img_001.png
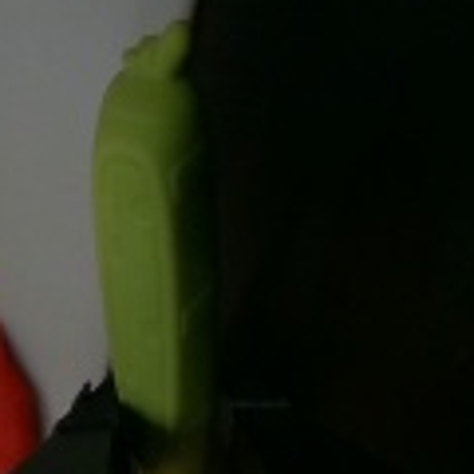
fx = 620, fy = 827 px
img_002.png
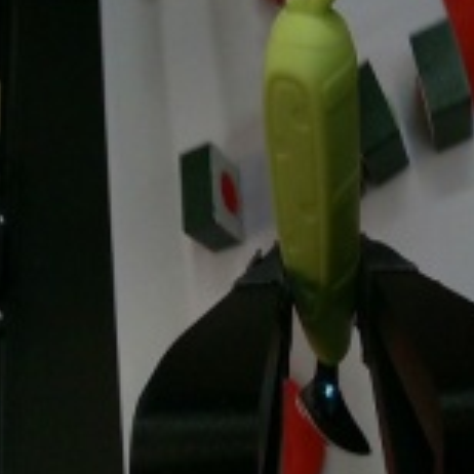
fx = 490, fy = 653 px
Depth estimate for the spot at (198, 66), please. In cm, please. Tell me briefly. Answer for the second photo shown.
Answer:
33 cm or so.
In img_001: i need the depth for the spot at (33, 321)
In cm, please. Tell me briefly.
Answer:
Depth: 19 cm.
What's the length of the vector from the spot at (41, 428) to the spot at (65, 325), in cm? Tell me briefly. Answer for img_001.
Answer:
It's about 4 cm.
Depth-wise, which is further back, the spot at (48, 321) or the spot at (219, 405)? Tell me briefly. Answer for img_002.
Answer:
That would be the spot at (48, 321).
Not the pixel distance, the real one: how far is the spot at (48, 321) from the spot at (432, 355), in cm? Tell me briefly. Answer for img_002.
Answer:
Around 31 cm, point to point.
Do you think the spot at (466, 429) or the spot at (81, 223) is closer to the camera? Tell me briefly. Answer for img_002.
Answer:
the spot at (466, 429)
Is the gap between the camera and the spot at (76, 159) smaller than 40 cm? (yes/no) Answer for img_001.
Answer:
yes
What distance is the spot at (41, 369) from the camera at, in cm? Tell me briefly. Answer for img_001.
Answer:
It's 20 cm away.
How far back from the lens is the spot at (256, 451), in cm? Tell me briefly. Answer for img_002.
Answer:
Maybe 7 cm.
